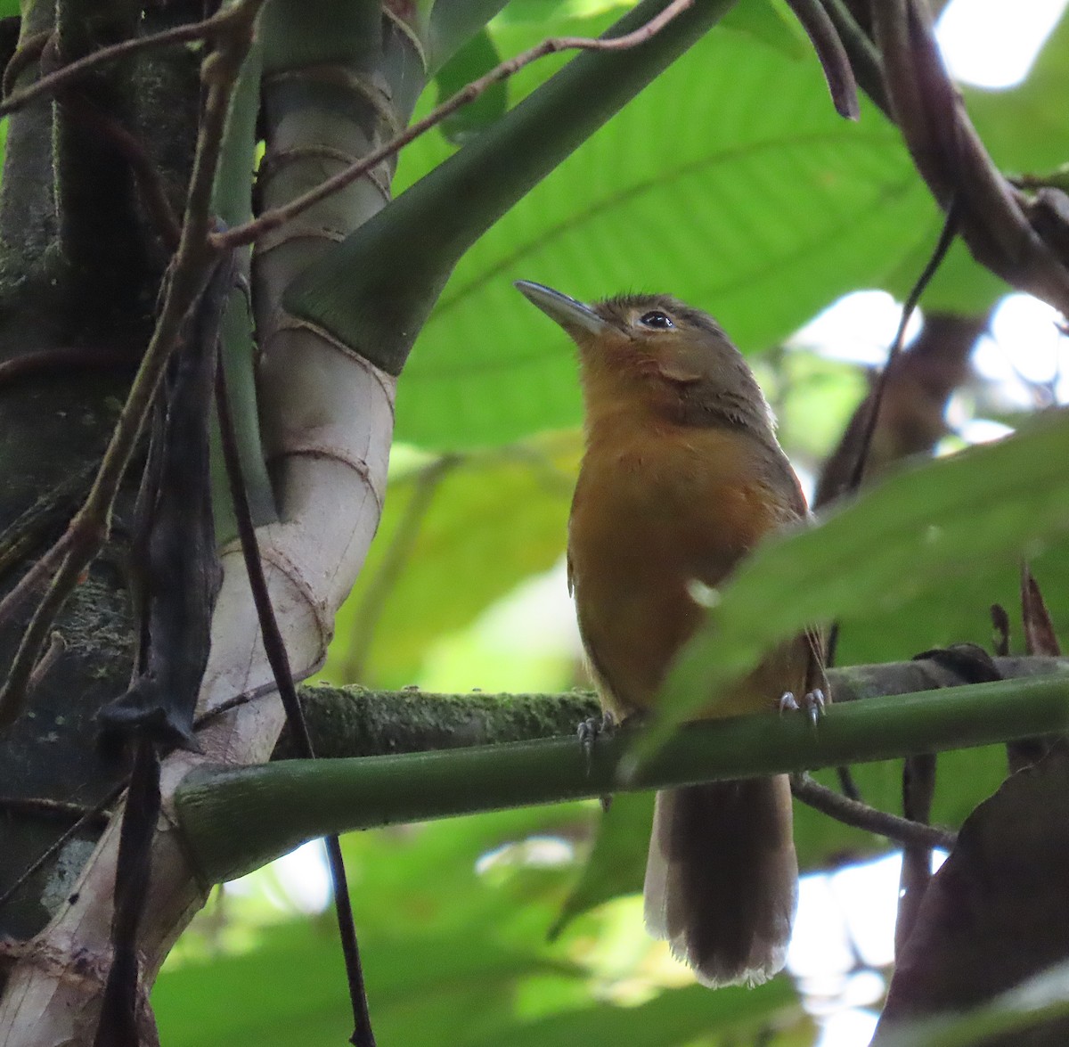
| point x=1058, y=231 distance from viewpoint (mm) | 361 |
| the bird at pixel x=648, y=601 z-depth (mm) | 392 |
| closer to camera (point x=293, y=309 vs point x=166, y=697) | point x=166, y=697 |
